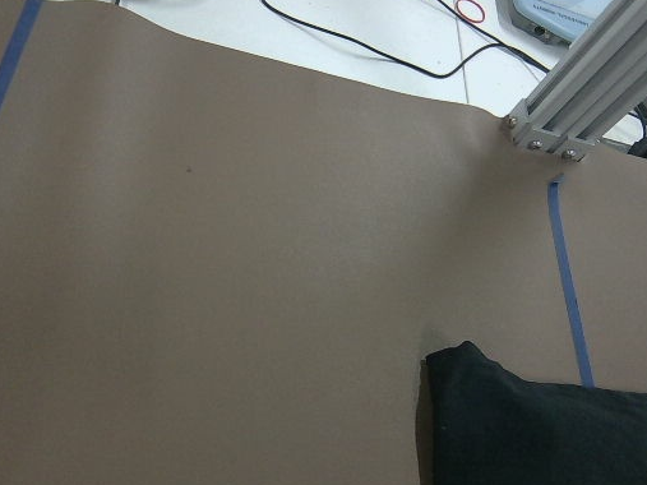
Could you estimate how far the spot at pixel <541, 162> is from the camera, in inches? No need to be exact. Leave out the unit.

19

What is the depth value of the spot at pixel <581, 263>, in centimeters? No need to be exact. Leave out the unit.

44

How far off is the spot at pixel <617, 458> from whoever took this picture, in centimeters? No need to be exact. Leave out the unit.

36

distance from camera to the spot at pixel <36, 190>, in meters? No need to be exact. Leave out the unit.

0.34

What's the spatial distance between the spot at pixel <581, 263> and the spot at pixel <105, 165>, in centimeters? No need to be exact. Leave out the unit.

34

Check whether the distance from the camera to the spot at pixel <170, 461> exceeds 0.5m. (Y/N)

N.

